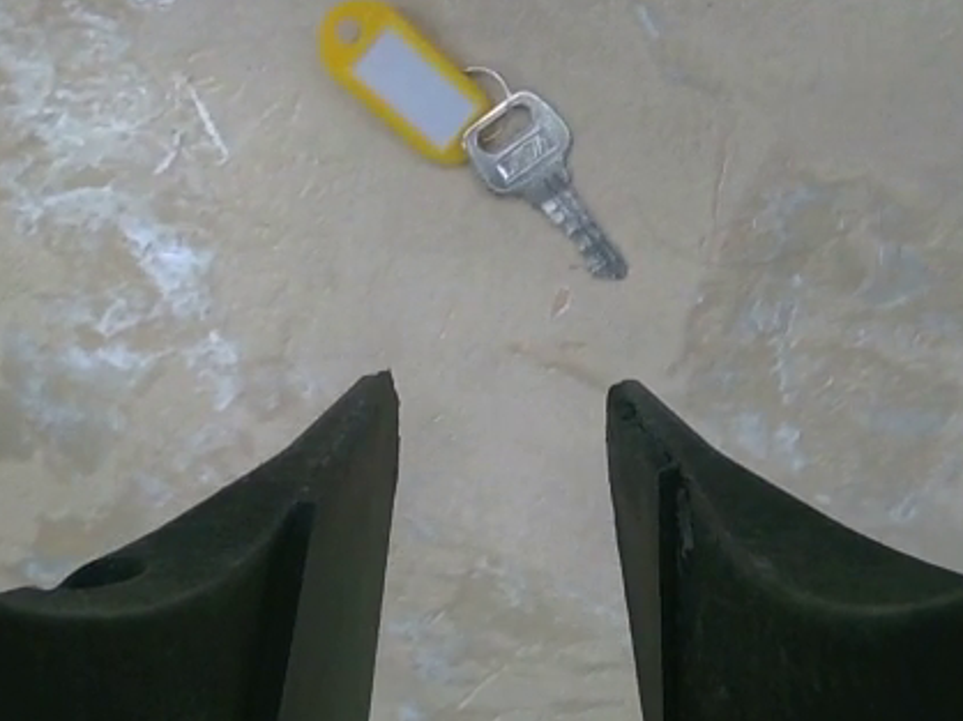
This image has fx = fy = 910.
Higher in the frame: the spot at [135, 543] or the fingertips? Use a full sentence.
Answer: The fingertips are higher in the frame.
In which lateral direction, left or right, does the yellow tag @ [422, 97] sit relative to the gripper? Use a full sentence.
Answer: The lateral correction needed for the yellow tag @ [422, 97] is to the left.
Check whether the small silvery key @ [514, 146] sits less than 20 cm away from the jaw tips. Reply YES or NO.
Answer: YES
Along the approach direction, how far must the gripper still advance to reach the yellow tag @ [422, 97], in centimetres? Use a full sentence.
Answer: To be level with the yellow tag @ [422, 97], the gripper must still advance 9.5 cm.
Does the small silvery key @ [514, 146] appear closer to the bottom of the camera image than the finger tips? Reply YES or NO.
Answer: NO.
